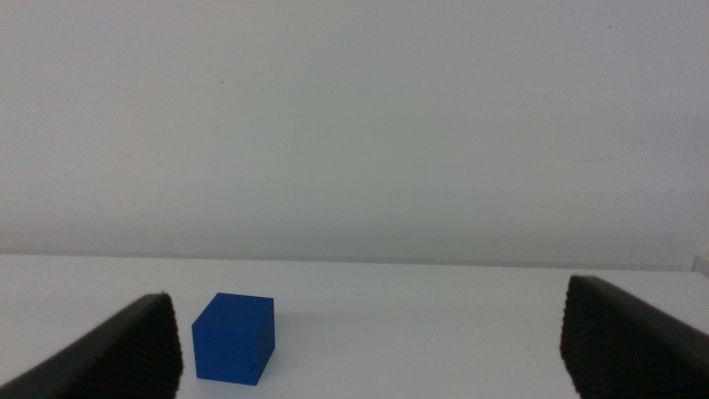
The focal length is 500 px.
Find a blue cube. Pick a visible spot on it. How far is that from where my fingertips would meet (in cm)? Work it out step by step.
Where the fingertips would meet: pixel (378, 337), depth ≈ 11.9 cm
Blue cube: pixel (235, 325), depth ≈ 40.4 cm
Ahead = object depth − fingertip depth = 40.4 − 11.9 = 28.5 cm
Right of the fingertips ≈ -9.7 cm
Down from the fingertips ≈ 6.7 cm
Straight-line distance = √(ahead² + right² + down²) = √(28.5² + (-9.7)² + 6.7²) = 30.8 cm
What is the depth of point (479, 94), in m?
0.578
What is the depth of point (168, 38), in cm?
56.0
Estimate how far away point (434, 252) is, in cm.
65.3
